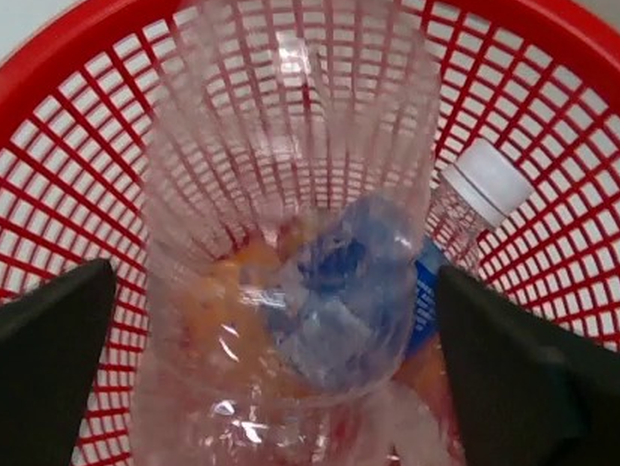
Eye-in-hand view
- how far away is the blue-labelled bottle at 478,190 from the spot at pixel 0,111
- 185 millimetres
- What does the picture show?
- A clear, ribbed plastic object is between two dark gripper fingers above a red mesh basket holding a white-capped bottle and some blue and orange items.
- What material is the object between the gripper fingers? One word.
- Plastic
- Can you tell how far the blue-labelled bottle at 478,190 is from the camera?
- 240 millimetres
- Checking: how far is the spot at pixel 258,90 from the spot at pixel 449,269?
- 128 millimetres
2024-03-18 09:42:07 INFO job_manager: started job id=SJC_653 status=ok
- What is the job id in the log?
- The job id is SJC_653.
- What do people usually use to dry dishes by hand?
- A tea towel
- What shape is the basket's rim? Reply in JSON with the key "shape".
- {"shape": "round"}
